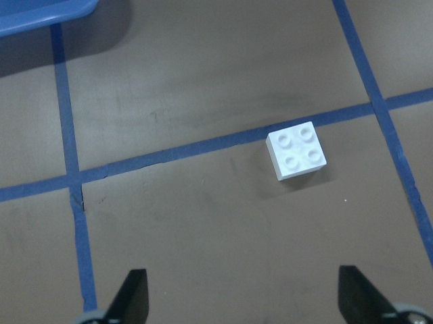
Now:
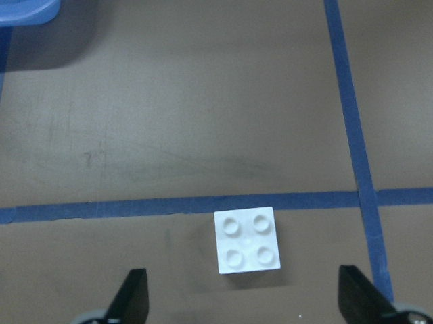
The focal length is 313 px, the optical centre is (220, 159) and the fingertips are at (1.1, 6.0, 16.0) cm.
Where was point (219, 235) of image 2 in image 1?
[277, 149]
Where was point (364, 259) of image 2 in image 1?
[385, 151]
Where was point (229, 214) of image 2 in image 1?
[281, 132]
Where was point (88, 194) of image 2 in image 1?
[162, 144]
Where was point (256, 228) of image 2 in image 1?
[303, 138]
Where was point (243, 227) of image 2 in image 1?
[293, 140]
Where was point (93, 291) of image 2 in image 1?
[184, 214]
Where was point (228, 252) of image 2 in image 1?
[286, 159]
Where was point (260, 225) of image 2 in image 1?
[305, 135]
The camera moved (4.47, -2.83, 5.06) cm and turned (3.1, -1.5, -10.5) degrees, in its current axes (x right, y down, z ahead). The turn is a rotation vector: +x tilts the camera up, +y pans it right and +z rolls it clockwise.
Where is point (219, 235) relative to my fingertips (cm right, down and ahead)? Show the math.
Match in image 1: (277, 149)
Lens distortion: small
Corrected for the turn = (277, 149) rotated by (-3.1, 1.5, 10.5) degrees = (285, 177)
Shift in x = 285 - 219 = 66 px
Pixels from centre = 285 - 220 = 65 px
Depth = (focal length * move right - pixels from centre * move ahead) / shift = (313 * 4.47 - 65 * 5.06) / 66 = (1399.11 - 328.9) / 66 = 1070.21 / 66 = 16.2 cm
Right of the camera = (x - centre x) * depth / focal length = (219 - 220) * 16.2 / 313 = -0.1 cm
Down from the camera = (y - centre y) * depth / focal length = (235 - 159) * 16.2 / 313 = 3.9 cm
From the fingertips = (right, down, depth) - fingertips = (-0.1, 3.9, 16.2) - (1.1, 6.0, 16.0) = (-1.2, -2.1, 0.2) cm
Would the fingertips close on that exact spot? no
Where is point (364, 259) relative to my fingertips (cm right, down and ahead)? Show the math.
Match in image 1: (385, 151)
Lens distortion: small
Corrected for the turn = (385, 151) rotated by (-3.1, 1.5, 10.5) degrees = (393, 199)
Shift in y = 199 - 259 = -60 px
Pixels from centre = 199 - 159 = 40 px
Depth = (focal length * move down - pixels from centre * move ahead) / shift = (313 * (-2.83) - 40 * 5.06) / (-60) = (-885.79 - 202.4) / (-60) = -1088.19 / (-60) = 18.1 cm
Right of the camera = (x - centre x) * depth / focal length = (364 - 220) * 18.1 / 313 = 8.3 cm
Down from the camera = (y - centre y) * depth / focal length = (259 - 159) * 18.1 / 313 = 5.8 cm
From the fingertips = (right, down, depth) - fingertips = (8.3, 5.8, 18.1) - (1.1, 6.0, 16.0) = (7.2, -0.2, 2.1) cm
Would the fingertips close on that exact spot? no
